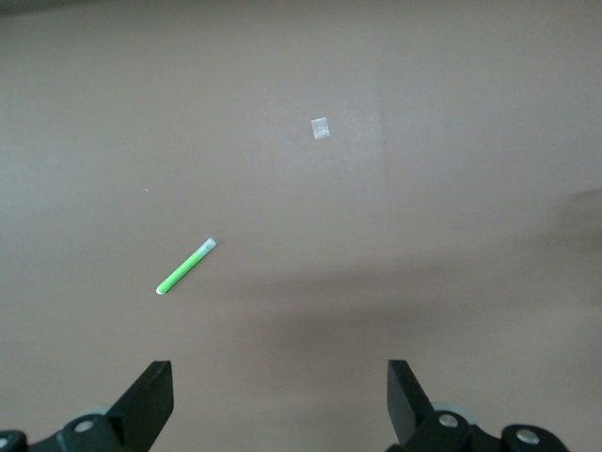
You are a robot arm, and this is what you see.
In this photo, does the spot at (267, 24) lie less than 120 cm from the point the shot was taken from? Return a boolean.
true

Judging from the image, how far is the spot at (224, 52) from the spot at (267, 24)?
approx 8.0 cm

depth from camera for the spot at (224, 52)
The spot at (224, 52) sits about 57.1 cm away.

How far from the spot at (18, 319) is the spot at (530, 72)?
I'd say 94.6 cm.

